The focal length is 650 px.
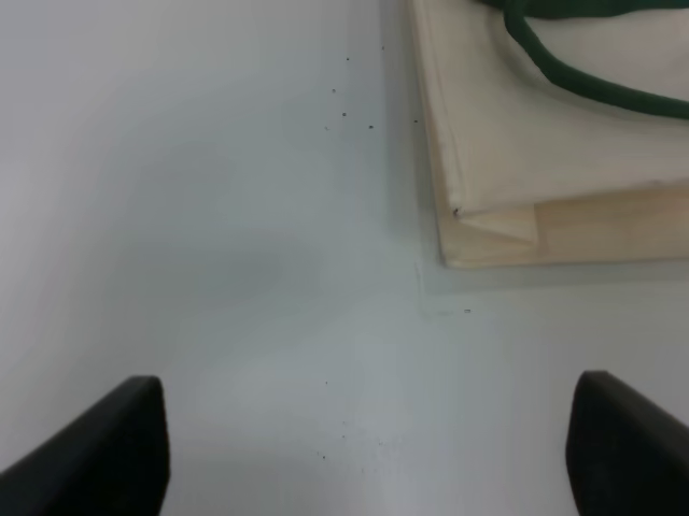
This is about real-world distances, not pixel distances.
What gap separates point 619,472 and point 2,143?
0.484 metres

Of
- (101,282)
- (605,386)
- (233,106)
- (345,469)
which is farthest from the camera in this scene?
(233,106)

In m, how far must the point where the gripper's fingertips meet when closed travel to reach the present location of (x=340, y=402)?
0.247

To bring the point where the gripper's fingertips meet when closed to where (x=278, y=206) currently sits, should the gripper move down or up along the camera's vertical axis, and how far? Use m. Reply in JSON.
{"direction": "up", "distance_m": 0.067}

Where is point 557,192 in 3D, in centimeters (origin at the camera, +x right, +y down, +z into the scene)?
(11.9, -4.0, 37.7)

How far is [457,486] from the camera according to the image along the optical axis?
0.340 meters

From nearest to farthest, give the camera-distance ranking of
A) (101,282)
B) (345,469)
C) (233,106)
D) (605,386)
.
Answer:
1. (605,386)
2. (345,469)
3. (101,282)
4. (233,106)

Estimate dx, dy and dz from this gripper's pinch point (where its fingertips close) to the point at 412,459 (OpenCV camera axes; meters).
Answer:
(0.030, 0.075, 0.224)

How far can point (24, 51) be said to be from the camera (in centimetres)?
52.4

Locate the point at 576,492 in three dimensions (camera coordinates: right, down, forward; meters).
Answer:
(0.042, 0.043, 0.121)

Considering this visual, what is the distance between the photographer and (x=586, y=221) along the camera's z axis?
39.8 cm

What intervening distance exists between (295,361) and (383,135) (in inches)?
7.18

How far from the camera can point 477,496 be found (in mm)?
338

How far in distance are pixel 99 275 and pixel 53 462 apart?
343 millimetres

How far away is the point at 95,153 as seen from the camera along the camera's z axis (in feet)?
1.527

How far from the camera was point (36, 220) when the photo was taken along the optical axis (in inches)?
17.13

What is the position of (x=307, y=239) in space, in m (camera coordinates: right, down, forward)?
(-0.028, -0.015, 0.423)

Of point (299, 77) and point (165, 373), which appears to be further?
point (299, 77)

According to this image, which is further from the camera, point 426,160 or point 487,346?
point 426,160

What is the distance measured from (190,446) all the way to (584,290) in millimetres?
247

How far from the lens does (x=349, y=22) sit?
1.749 feet

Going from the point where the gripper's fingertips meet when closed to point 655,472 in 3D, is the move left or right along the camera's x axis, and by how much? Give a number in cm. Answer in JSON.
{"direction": "right", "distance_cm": 4.0}

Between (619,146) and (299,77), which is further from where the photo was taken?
(299,77)

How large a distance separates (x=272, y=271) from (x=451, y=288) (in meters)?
0.112

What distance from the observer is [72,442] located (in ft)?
0.313

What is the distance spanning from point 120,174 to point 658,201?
0.351m

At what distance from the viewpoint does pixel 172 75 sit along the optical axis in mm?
505
